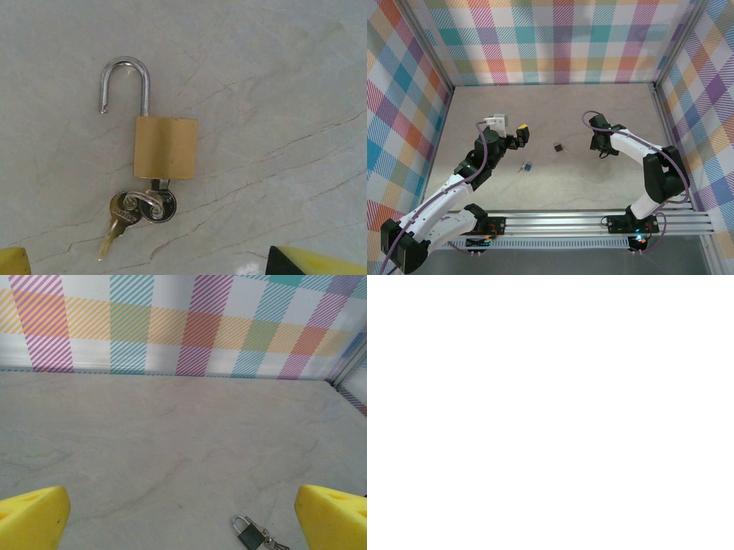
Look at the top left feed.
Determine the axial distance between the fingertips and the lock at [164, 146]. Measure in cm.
About 4.7 cm
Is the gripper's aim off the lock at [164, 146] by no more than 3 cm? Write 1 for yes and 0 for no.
1
